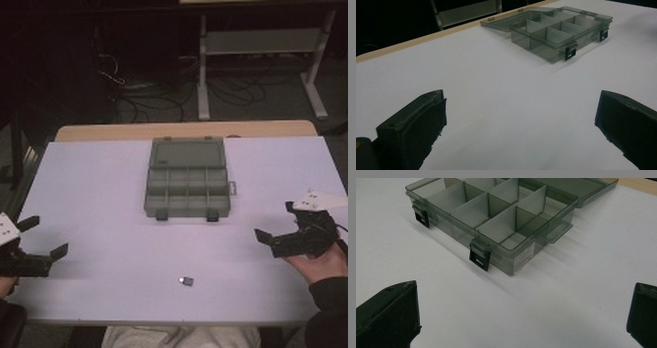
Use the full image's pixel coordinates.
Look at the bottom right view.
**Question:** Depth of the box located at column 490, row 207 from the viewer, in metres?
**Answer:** 0.294 metres

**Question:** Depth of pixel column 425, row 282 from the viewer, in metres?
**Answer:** 0.235 metres

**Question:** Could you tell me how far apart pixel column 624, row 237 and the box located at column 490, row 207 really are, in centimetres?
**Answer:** 17.8 centimetres

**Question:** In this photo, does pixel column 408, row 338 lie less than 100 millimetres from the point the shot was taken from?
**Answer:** yep

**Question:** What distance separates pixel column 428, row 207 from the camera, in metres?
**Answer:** 0.274 metres

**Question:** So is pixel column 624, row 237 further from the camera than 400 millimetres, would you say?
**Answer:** nope

